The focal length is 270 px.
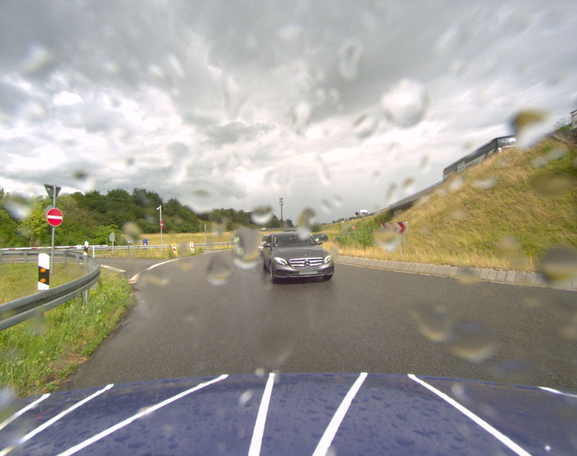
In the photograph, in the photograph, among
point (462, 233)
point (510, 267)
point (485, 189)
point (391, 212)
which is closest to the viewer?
point (510, 267)

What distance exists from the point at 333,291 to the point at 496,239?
812cm

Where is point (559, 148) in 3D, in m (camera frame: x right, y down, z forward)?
(13.01, -3.82, 14.13)

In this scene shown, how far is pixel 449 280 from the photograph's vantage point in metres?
7.88

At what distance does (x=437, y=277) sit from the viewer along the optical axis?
8.25 metres

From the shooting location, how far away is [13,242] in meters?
30.2

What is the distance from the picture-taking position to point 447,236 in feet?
43.0

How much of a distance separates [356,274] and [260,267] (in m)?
4.46

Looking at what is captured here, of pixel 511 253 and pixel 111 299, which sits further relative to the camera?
pixel 511 253

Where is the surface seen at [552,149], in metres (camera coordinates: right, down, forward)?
(12.76, -3.79, 14.20)

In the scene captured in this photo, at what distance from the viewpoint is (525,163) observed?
1459 centimetres

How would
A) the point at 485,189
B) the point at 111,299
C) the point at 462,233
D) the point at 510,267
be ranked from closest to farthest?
the point at 111,299
the point at 510,267
the point at 462,233
the point at 485,189

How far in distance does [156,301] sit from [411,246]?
12.2 metres

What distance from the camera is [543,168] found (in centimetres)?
1365

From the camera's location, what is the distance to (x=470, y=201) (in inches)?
570

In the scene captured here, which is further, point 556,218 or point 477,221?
point 477,221

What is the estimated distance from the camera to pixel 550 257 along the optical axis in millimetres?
9314

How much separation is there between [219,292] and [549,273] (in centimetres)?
856

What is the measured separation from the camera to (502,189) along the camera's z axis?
14.1m

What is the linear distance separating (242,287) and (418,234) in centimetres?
1108

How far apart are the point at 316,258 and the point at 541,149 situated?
14.6 metres

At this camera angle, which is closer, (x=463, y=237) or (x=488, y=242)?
(x=488, y=242)

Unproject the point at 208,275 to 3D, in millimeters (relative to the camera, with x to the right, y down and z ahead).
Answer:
(-3198, 1873, 10354)
